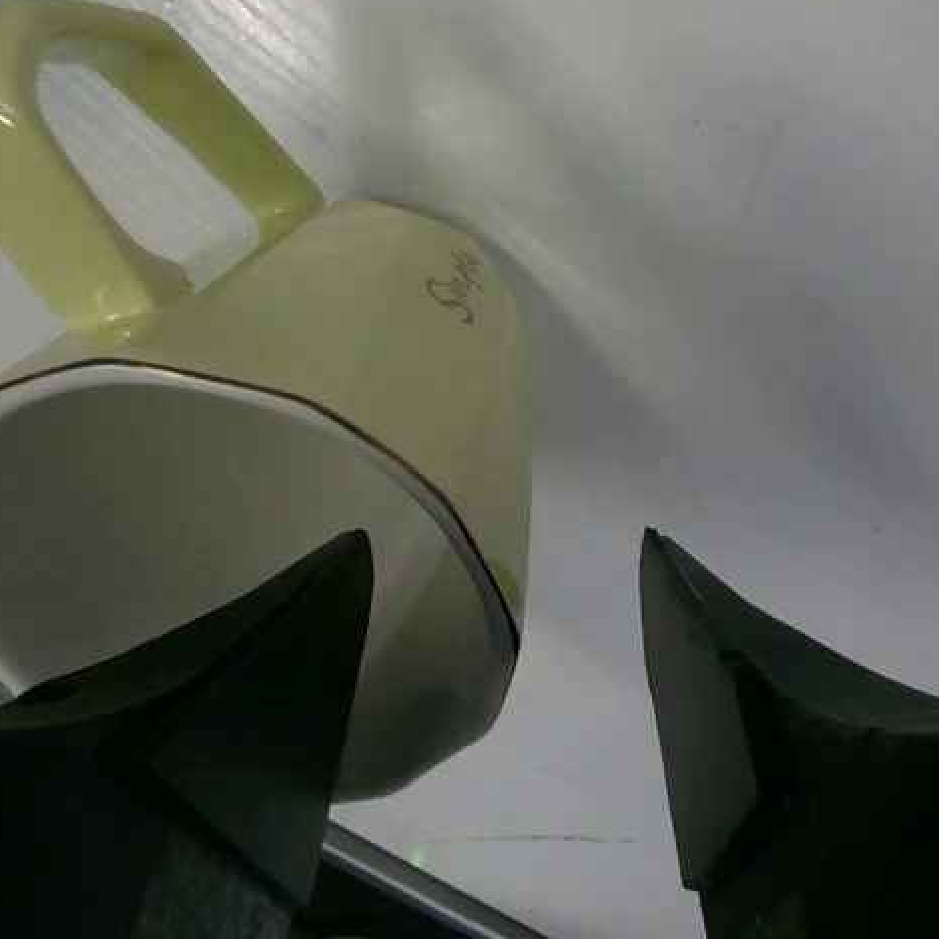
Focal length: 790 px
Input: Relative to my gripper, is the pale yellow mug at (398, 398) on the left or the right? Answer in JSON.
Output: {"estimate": "left"}
